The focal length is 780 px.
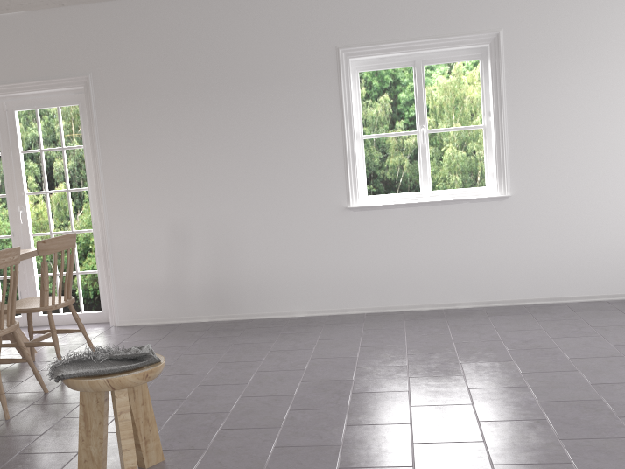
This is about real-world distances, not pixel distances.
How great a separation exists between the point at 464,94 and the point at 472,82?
110 mm

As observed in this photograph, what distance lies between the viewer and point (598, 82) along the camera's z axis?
19.3 ft

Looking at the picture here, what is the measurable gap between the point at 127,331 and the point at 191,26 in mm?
2484

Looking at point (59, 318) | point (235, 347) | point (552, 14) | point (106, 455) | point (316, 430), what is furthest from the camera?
point (59, 318)

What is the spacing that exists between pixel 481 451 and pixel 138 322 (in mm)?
3885

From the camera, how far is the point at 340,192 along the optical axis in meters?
6.15

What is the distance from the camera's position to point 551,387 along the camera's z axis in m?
3.99

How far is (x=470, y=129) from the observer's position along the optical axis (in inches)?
244

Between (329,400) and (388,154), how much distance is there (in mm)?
2767

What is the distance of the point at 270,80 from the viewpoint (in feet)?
20.1

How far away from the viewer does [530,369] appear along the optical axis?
4.33 meters

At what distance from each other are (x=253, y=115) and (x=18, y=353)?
2561 mm

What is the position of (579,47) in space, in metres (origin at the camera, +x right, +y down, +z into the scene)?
(1.97, -1.37, 5.86)

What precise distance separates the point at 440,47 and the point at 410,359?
2546 millimetres

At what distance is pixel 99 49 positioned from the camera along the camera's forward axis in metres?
6.23

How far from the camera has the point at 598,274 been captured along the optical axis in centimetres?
601

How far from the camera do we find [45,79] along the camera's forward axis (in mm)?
6293

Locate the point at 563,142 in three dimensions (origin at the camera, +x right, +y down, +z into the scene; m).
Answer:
(1.88, -0.69, 5.94)

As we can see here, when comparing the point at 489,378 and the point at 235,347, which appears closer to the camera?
the point at 489,378

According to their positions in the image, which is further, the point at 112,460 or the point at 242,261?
the point at 242,261

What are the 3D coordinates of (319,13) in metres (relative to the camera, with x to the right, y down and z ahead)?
(0.05, -1.70, 6.02)

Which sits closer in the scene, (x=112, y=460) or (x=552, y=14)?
(x=112, y=460)

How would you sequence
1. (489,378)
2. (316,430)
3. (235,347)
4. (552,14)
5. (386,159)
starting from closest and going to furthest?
(316,430), (489,378), (235,347), (552,14), (386,159)
